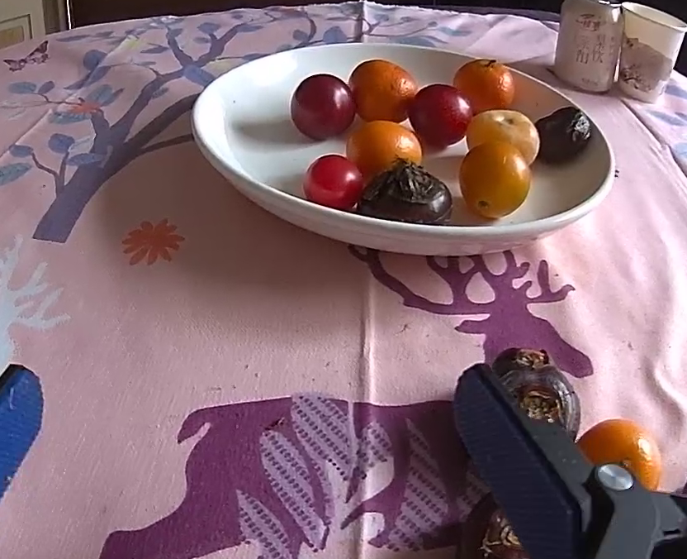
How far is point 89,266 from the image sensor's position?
0.225m

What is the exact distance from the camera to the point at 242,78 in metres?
0.328

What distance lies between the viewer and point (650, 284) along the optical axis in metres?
0.236

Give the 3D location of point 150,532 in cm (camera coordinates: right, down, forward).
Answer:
(-5.7, 8.2, 13.9)

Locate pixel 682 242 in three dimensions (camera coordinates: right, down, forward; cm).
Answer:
(21.2, -1.6, 26.3)

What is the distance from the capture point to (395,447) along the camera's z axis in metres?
0.171

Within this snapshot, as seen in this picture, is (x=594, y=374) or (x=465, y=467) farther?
(x=594, y=374)

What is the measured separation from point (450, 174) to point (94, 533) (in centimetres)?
25.1

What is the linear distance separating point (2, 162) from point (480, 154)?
0.306 meters

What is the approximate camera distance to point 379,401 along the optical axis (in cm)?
18.5

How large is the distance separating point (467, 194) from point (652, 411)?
0.442ft

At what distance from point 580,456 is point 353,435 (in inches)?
3.97

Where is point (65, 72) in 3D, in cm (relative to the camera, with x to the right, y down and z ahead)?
(-27.2, -20.5, 42.0)

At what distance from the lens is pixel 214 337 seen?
0.658ft

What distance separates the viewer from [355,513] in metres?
0.152

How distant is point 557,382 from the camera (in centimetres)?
16.8

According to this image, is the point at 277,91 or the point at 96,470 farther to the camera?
the point at 277,91

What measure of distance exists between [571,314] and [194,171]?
0.221m

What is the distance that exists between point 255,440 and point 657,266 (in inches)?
9.03

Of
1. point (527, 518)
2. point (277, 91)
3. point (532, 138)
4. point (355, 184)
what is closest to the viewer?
point (527, 518)

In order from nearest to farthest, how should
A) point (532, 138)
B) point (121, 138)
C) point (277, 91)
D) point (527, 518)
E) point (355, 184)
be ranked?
point (527, 518)
point (355, 184)
point (532, 138)
point (121, 138)
point (277, 91)

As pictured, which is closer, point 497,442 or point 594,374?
point 497,442

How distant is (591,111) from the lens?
39.2 centimetres
